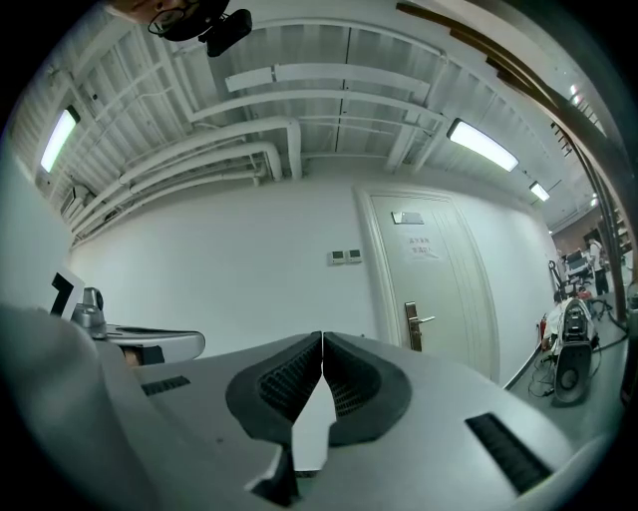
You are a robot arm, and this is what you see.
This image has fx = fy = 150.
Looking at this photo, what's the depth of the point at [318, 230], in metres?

1.071

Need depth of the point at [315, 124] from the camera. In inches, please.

36.7

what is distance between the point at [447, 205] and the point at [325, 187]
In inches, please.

50.6

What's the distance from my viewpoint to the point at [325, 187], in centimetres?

123.8

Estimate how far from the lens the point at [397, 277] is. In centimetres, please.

96.7

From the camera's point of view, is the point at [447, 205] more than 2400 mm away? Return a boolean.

false

